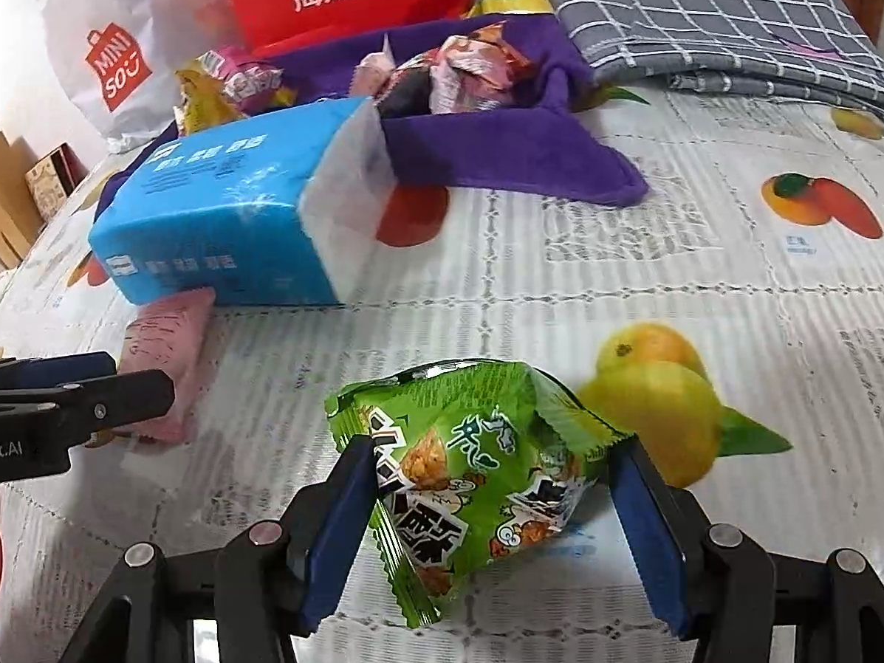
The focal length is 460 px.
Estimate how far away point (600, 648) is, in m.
0.099
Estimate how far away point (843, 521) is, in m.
0.106
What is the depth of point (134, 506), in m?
0.132
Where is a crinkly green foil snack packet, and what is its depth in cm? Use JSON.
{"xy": [478, 469], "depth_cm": 10.1}
